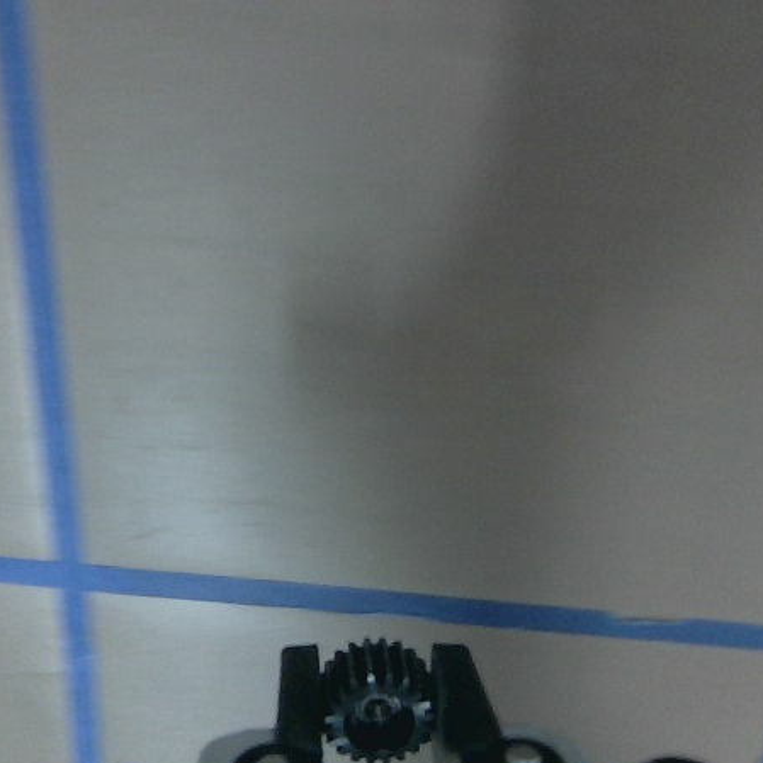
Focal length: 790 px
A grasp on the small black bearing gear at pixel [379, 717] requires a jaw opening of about 0.7 inches.
